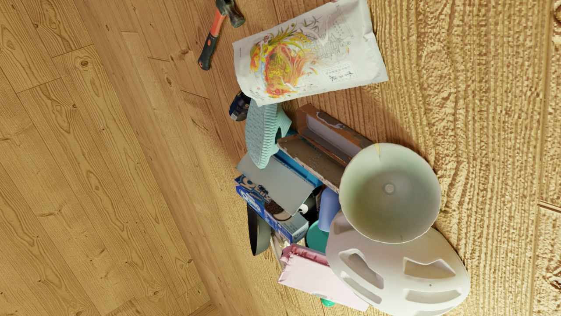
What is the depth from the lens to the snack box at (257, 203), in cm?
100.5
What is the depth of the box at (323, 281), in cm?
94.1
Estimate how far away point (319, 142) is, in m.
0.76
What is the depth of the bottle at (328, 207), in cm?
89.9
